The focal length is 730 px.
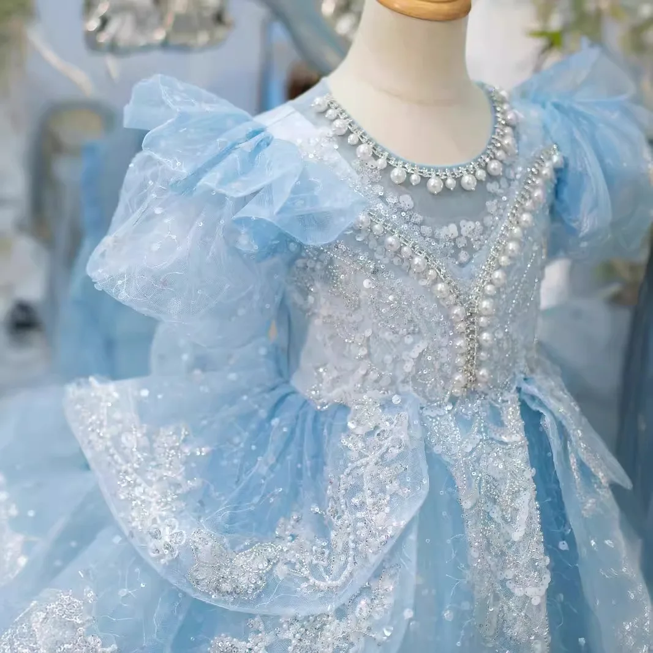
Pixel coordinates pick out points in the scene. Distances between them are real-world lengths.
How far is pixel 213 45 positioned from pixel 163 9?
0.09 m

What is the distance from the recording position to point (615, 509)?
758mm

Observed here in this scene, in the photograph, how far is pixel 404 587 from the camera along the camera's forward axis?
0.63 metres

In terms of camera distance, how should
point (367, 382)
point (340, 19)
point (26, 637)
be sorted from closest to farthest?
point (26, 637) < point (367, 382) < point (340, 19)

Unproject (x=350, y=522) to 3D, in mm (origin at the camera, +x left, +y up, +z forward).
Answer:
(-22, -176, 652)

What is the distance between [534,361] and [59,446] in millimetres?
540

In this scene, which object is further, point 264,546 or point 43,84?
point 43,84

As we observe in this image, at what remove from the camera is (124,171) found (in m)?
1.12

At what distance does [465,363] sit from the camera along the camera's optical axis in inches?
28.4

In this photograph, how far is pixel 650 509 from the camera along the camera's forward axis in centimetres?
92

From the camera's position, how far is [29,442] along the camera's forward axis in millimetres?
819

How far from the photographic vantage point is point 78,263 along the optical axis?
1.15 metres

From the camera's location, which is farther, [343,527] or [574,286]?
[574,286]

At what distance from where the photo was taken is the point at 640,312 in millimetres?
1010

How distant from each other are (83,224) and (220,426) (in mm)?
546

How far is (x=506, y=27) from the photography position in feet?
3.86

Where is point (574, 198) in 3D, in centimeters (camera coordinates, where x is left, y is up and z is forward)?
(-28, 14, 81)

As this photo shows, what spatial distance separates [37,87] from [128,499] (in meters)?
0.77

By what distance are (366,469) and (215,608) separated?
178mm

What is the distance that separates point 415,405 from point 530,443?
0.45 feet

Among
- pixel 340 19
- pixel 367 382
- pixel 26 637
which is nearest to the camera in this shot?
pixel 26 637

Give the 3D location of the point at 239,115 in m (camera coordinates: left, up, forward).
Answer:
(0.08, 0.20, 0.70)
